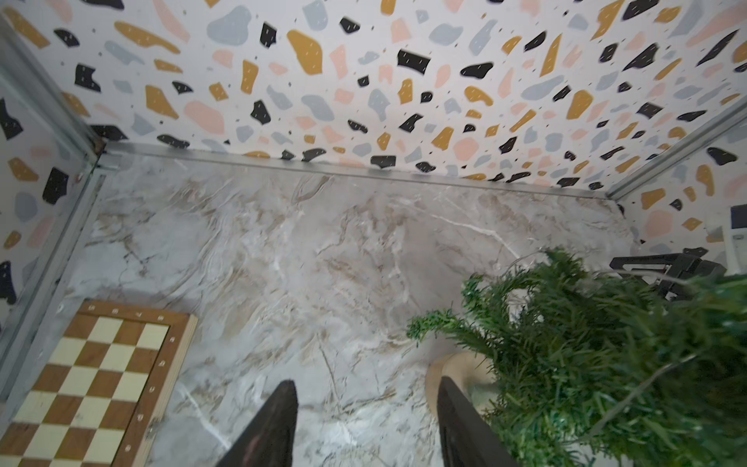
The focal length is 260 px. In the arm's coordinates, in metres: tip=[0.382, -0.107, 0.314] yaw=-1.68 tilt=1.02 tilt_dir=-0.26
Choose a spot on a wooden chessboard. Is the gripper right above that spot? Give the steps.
Wooden chessboard: at (92, 409)
Spot straight below the gripper: (317, 405)
Gap right in the image ≈ -0.237 m
Gap up in the image ≈ -0.003 m
Image right, in the arm's axes = (cos(yaw), sin(yaw)) = (cos(-1.68), sin(-1.68)) = (-0.109, -0.994)
Image up, in the arm's axes = (-sin(yaw), cos(yaw)) = (0.994, -0.109)
Move = gap right × image right + gap up × image up = -0.237 × (-0.109, -0.994) + (-0.003) × (0.994, -0.109) = (0.023, 0.236) m
Target = tip + move = (0.382, -0.107) + (0.023, 0.236) = (0.405, 0.129) m
Length of the move = √(0.023² + 0.236²) = 0.237 m
Lined up (within 0.02 m)? 0.237 ≥ 0.02, so no
